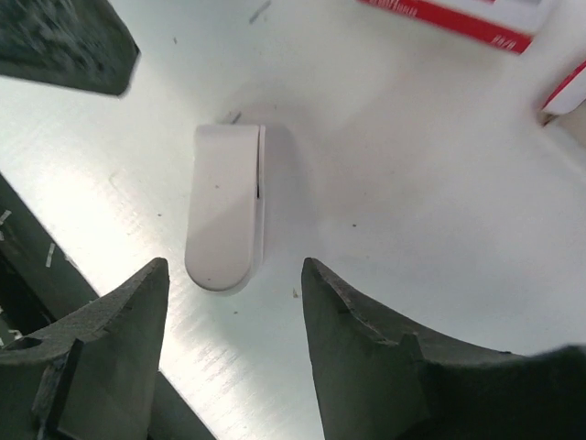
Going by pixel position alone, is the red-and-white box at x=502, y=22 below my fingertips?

No.

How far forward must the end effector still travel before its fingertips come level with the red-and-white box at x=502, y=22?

The approach-axis offset between the TCP and the red-and-white box at x=502, y=22 is 66 millimeters.

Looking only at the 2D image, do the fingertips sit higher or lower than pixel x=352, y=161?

The fingertips are lower in the 2D image.

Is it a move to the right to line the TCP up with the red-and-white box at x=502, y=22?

Yes

